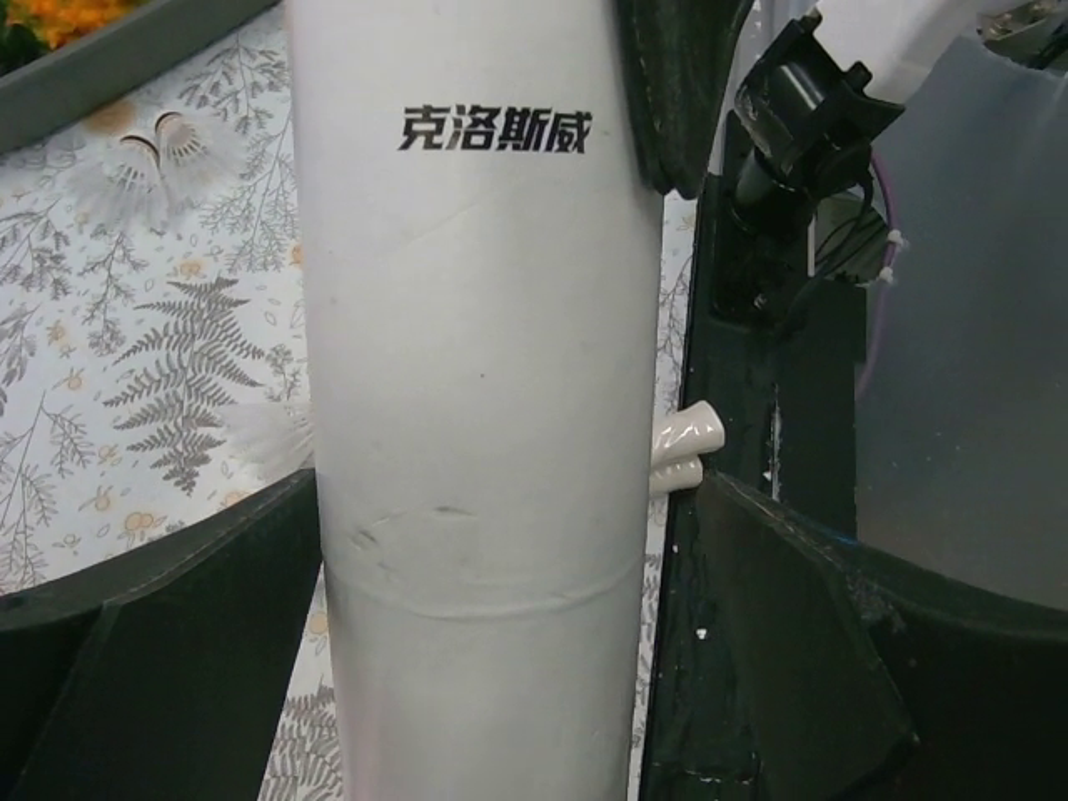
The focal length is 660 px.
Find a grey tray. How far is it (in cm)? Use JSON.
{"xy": [45, 95], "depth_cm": 46.6}
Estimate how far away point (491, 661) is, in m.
0.105
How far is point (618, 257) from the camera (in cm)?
9.6
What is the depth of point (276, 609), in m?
0.118
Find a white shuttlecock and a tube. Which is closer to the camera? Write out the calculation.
White shuttlecock: pixel (202, 154), depth: about 49.9 cm
Tube: pixel (484, 257), depth: about 8.8 cm
Depths: 8.8 < 49.9
Closer to the camera: tube
